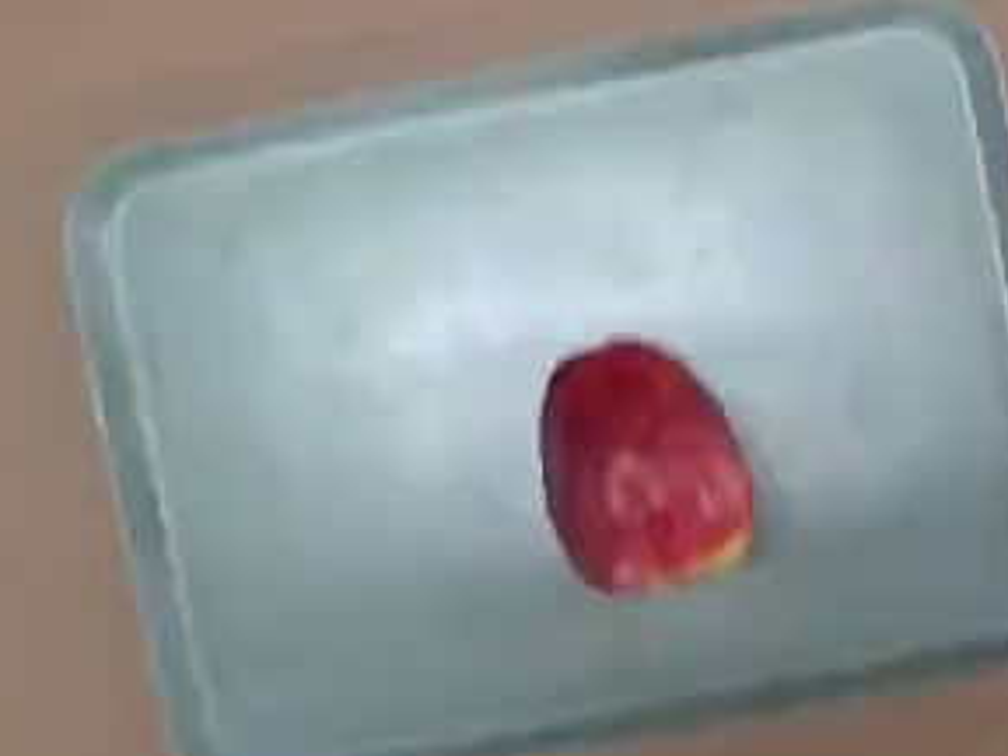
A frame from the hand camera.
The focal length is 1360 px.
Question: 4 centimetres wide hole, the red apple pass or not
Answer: no

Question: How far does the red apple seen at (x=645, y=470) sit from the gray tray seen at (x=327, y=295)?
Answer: 15.4 centimetres

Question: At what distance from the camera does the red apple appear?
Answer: 43.8 centimetres

